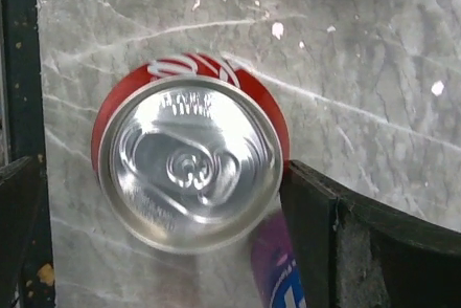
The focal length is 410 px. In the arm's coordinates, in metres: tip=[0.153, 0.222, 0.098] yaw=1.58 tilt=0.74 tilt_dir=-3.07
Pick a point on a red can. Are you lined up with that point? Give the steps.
Red can: pixel (189, 145)
Going straight down, the gripper lands at: (166, 162)
Offset right in the image ≈ 0.009 m
Offset up in the image ≈ 0.013 m
Image right, in the arm's axes = (cos(yaw), sin(yaw)) = (cos(1.58), sin(1.58)) = (-0.009, 1.000)
Image up, in the arm's axes = (-sin(yaw), cos(yaw)) = (-1.000, -0.009)
Move = offset right × image right + offset up × image up = 0.009 × (-0.009, 1.000) + 0.013 × (-1.000, -0.009) = (-0.013, 0.009) m
New position = tip + move = (0.153, 0.222) + (-0.013, 0.009) = (0.140, 0.231) m
Distance to move = √((-0.013)² + 0.009²) = 0.016 m
Lined up (within 0.02 m)? 0.016 < 0.02, so yes
